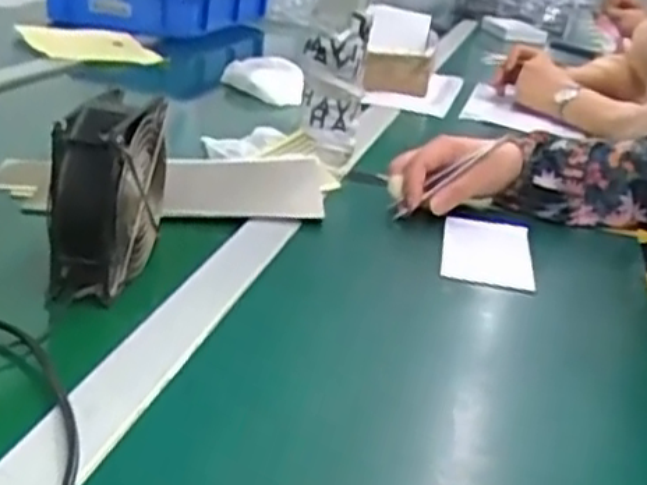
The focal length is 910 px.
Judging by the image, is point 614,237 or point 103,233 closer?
point 103,233

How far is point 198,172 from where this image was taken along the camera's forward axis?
0.873 metres

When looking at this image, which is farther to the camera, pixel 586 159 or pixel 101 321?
pixel 586 159

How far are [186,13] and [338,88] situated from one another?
0.811 m

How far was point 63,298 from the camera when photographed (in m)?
0.607

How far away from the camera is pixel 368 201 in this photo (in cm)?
86.4

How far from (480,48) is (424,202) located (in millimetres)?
1746

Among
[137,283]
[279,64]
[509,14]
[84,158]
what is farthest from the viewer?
[509,14]

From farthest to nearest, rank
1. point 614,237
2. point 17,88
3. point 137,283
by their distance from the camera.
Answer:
point 17,88 > point 614,237 > point 137,283

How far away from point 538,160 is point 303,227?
250 millimetres

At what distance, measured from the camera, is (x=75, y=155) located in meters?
0.579

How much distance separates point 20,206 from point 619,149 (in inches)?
21.99

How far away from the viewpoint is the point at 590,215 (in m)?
0.864

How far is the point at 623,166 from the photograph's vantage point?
875 millimetres

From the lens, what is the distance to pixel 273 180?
87.2 centimetres

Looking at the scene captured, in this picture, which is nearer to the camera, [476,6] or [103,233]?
[103,233]

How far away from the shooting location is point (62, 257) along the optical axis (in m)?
0.605

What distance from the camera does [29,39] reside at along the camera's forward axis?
1.406 m

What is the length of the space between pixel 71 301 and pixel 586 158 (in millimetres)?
508

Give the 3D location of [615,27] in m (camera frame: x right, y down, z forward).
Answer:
(0.759, -0.560, 2.355)

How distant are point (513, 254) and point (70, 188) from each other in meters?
0.423

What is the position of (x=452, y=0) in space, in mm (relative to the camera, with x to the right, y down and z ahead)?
(369, -693, 2599)

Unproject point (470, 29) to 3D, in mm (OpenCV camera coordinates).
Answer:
(404, -583, 2489)
